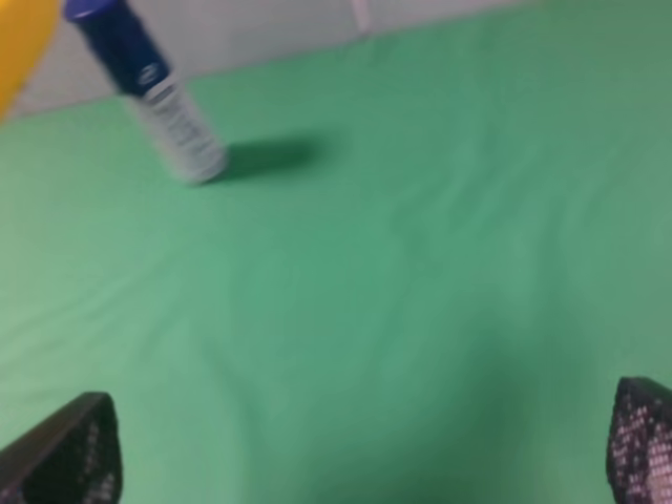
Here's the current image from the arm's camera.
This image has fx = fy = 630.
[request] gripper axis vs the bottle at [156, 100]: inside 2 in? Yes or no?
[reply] No.
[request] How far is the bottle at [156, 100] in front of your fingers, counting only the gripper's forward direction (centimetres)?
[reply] 40.9
